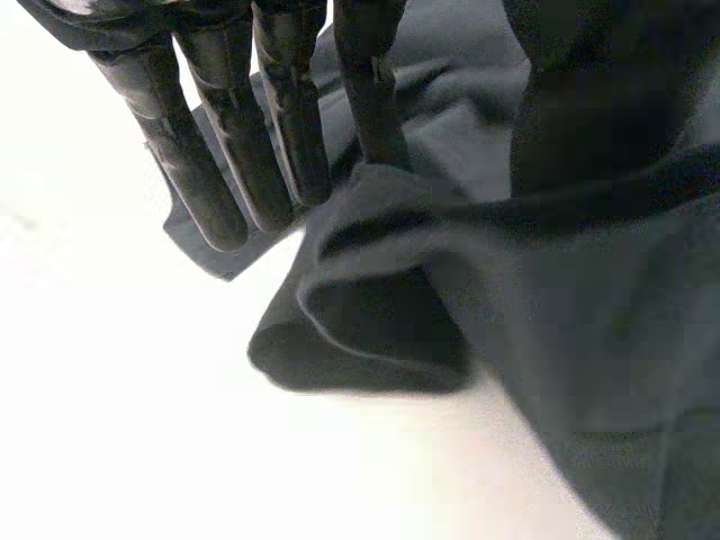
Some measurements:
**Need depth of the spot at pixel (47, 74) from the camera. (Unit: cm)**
about 58.7 centimeters

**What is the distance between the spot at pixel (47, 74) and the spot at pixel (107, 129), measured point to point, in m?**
about 0.092 meters

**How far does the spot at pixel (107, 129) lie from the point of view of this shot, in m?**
about 0.640 meters

